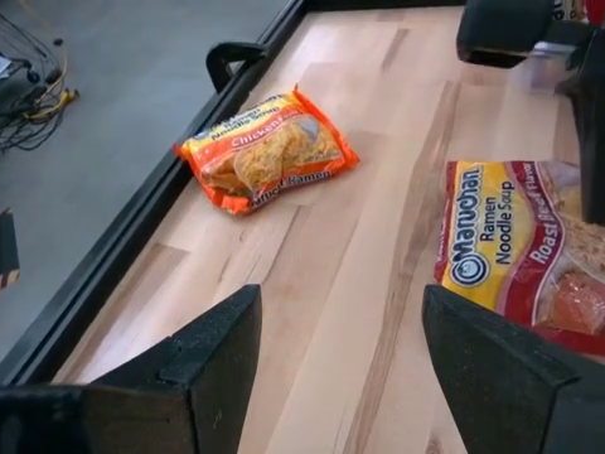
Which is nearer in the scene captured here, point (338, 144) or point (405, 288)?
point (405, 288)

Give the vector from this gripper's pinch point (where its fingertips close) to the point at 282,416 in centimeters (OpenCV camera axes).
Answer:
(-2.3, 9.8, 14.3)

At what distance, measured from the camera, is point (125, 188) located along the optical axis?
1.81m

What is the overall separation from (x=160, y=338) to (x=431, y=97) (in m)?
0.32

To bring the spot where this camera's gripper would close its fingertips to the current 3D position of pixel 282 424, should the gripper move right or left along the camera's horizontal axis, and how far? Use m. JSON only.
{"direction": "left", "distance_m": 0.023}

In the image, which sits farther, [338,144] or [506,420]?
[338,144]

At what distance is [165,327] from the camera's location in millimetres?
313

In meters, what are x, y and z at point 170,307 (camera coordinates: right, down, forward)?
(-0.104, 0.064, 0.324)

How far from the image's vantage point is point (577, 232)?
0.24 m

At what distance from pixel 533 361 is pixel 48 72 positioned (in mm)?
3318

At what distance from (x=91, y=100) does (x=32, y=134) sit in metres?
0.38

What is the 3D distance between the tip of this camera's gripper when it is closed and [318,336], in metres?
0.18

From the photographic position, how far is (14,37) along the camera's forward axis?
311.8 cm

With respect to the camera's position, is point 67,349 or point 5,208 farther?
point 5,208

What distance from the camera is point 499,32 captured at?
0.19 metres

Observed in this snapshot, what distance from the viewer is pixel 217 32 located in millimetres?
2459

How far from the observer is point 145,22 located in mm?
2818

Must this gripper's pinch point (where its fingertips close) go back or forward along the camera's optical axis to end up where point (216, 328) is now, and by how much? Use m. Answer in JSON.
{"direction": "back", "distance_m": 0.032}

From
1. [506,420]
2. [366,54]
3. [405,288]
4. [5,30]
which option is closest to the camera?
[506,420]

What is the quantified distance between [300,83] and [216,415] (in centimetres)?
43.7

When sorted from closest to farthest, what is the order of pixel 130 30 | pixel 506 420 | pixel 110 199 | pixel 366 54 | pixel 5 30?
pixel 506 420, pixel 366 54, pixel 110 199, pixel 130 30, pixel 5 30

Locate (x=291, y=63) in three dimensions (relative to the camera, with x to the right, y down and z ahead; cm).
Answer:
(-1.3, -19.6, 49.1)

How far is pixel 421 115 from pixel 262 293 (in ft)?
0.72

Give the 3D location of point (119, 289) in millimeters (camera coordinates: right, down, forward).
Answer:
(-156, 53, 346)

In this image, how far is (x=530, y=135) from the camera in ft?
1.10

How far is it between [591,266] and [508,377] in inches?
8.17

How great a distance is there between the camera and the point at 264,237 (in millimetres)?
342
